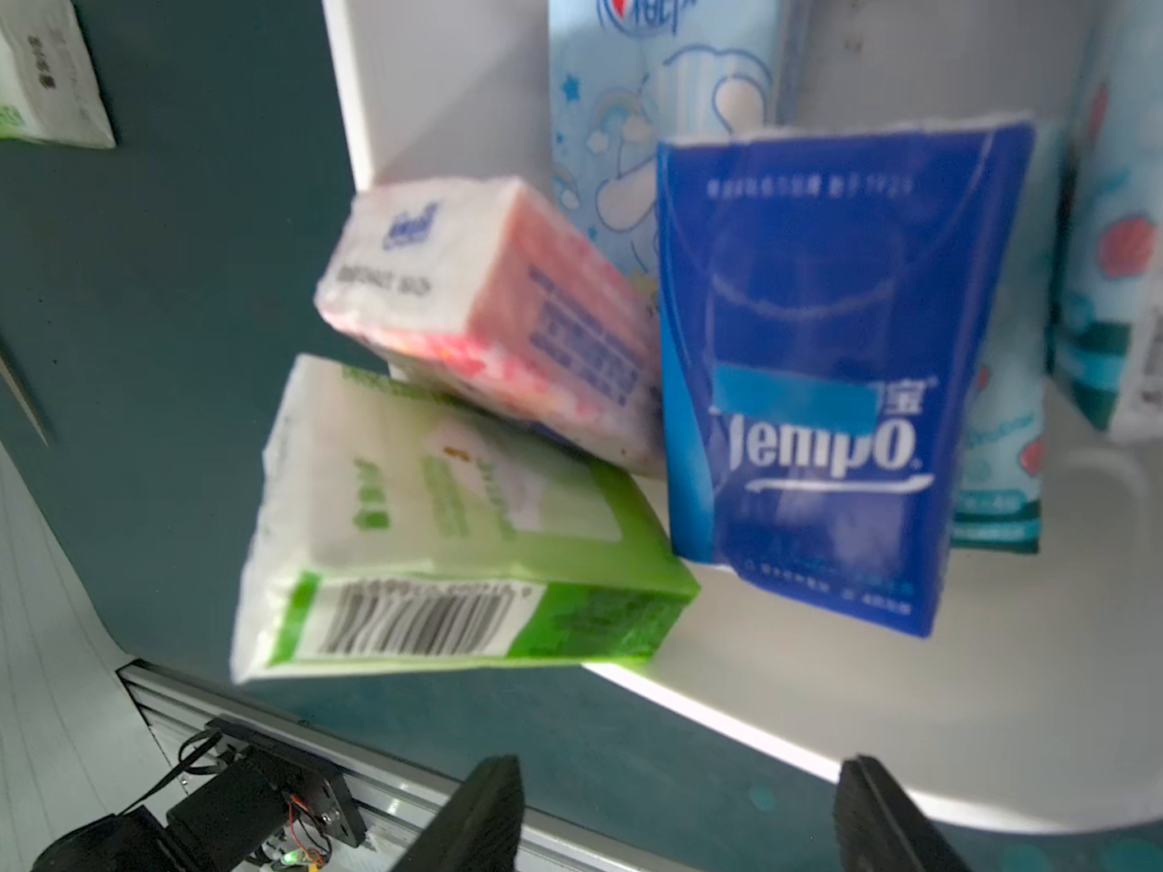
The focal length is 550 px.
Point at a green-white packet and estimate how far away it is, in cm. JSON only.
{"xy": [10, 46], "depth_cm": 22.5}
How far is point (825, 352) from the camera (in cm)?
8.7
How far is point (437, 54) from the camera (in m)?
0.109
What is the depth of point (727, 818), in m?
0.222
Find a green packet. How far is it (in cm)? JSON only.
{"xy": [448, 546], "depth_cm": 8.3}
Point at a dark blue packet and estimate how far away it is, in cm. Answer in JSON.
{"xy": [832, 244], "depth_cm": 8.2}
